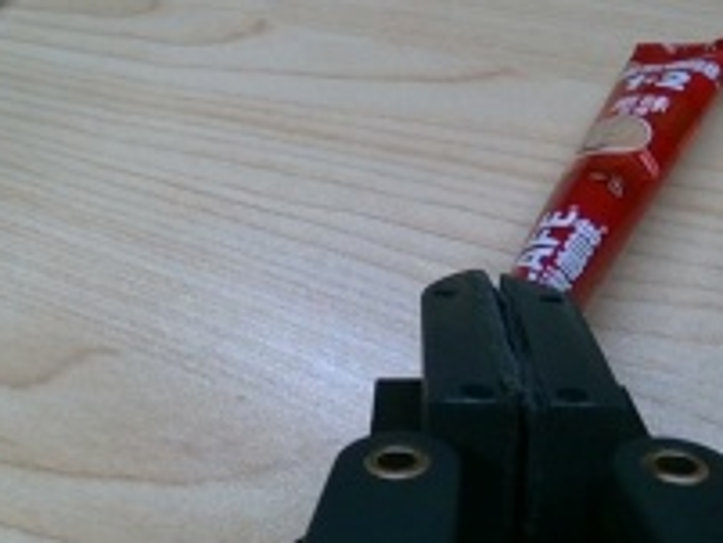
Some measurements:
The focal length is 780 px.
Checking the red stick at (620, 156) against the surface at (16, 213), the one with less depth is the red stick at (620, 156).
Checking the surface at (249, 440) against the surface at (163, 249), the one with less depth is the surface at (249, 440).
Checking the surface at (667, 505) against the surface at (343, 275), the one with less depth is the surface at (667, 505).
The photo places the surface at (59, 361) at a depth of 15.4 centimetres.
